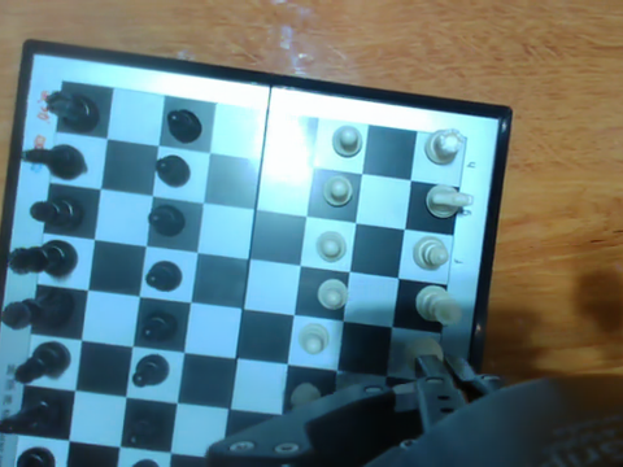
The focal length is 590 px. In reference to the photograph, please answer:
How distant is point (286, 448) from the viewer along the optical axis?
10.5 centimetres

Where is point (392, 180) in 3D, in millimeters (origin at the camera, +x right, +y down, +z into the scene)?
(37, -24, 265)

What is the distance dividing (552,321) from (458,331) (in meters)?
0.051

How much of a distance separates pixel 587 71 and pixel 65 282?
262mm

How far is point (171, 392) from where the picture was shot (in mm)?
267

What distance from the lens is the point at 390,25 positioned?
279 mm

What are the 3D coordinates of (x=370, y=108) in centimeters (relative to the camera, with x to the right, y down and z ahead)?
(2.7, -5.7, 26.5)

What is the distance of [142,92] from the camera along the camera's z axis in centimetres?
26.6

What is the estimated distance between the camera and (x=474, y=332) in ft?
0.871

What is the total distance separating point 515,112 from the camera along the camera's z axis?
0.279 meters

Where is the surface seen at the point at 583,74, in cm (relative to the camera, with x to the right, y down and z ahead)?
(13.1, -7.7, 27.9)

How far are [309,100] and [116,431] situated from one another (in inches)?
6.73

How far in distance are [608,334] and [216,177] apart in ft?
0.660

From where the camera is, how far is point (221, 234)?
266 millimetres

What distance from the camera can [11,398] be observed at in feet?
0.877

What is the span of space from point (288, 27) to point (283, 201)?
84 mm

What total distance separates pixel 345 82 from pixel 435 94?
4.3 cm

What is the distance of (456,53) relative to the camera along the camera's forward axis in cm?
27.9
